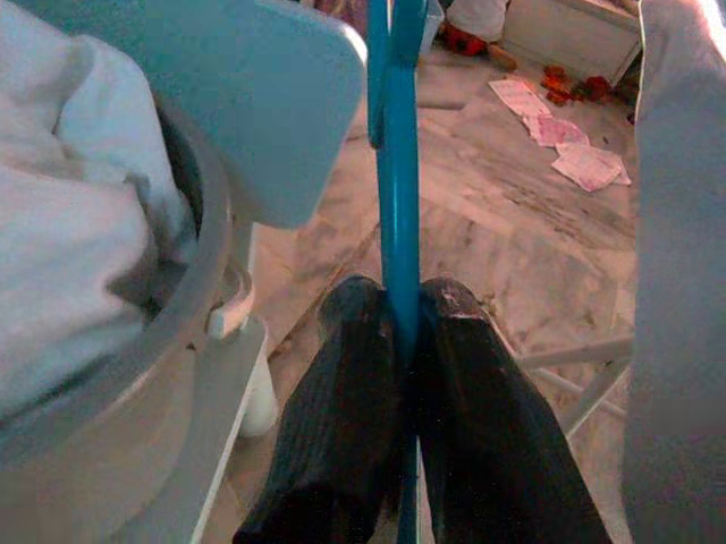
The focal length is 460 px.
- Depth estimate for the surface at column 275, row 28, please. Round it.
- 13 in
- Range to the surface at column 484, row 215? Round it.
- 49 in
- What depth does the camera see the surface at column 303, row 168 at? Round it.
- 15 in
